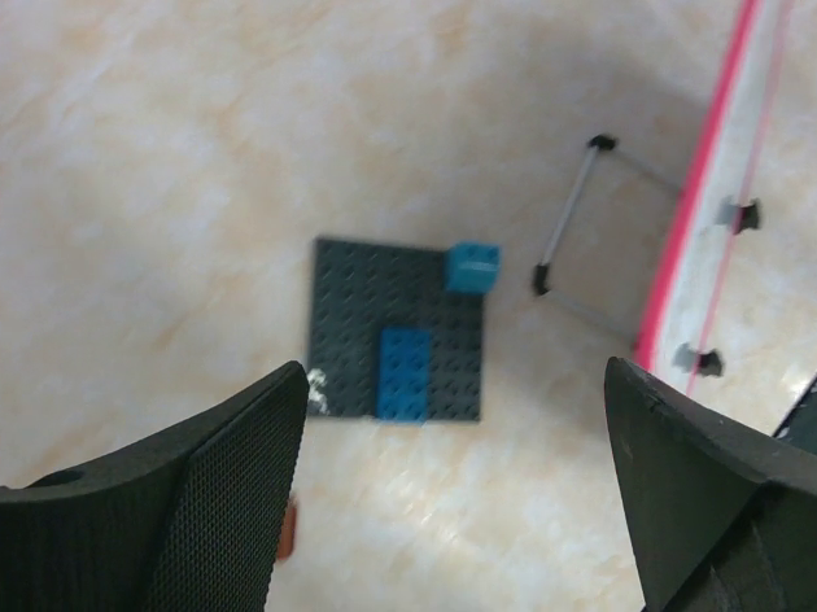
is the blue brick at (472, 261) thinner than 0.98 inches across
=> no
